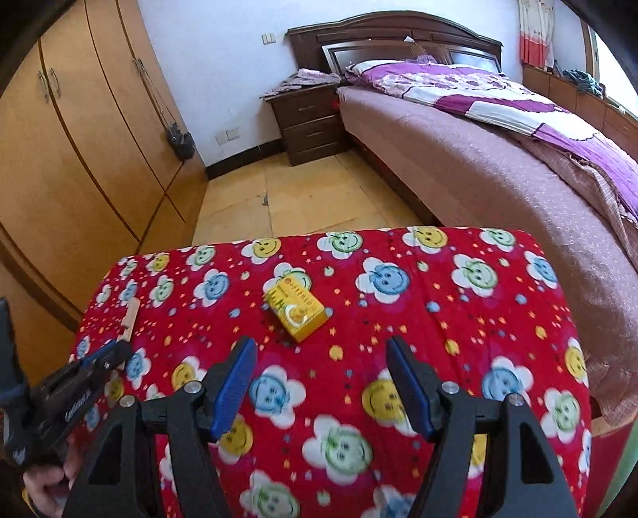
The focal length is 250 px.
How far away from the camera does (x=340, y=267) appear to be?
0.19 m

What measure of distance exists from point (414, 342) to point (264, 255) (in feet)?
0.48

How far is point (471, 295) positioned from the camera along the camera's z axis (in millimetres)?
149

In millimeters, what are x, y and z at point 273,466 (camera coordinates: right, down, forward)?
(-27, 111, 110)

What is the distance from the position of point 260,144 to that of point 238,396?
193.2cm

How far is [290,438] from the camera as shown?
0.12 meters

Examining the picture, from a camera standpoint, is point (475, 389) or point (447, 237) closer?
point (475, 389)

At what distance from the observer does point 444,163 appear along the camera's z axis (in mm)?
599

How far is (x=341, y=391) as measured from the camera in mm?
133

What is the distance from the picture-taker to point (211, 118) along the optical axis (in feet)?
4.55

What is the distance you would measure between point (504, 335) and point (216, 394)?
0.545ft

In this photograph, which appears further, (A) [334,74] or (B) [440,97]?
(A) [334,74]

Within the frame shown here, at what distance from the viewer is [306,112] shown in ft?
4.18

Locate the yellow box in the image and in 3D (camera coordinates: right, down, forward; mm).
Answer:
(297, 313), at (-14, 23, 154)

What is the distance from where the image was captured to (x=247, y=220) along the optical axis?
126.0 cm

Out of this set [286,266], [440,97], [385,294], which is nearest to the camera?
[385,294]

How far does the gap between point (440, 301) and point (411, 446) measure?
9.7cm

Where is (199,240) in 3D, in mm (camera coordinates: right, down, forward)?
(-671, -203, 1248)
